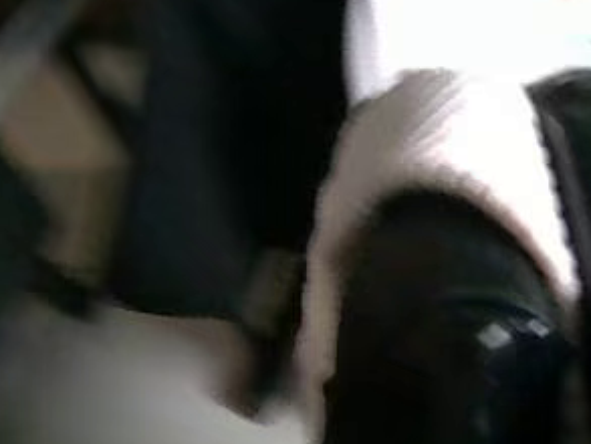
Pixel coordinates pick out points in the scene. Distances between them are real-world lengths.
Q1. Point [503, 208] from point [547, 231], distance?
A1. 5 mm

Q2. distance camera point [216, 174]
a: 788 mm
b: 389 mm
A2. b

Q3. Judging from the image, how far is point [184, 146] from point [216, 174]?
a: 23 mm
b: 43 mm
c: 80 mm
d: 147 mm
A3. a

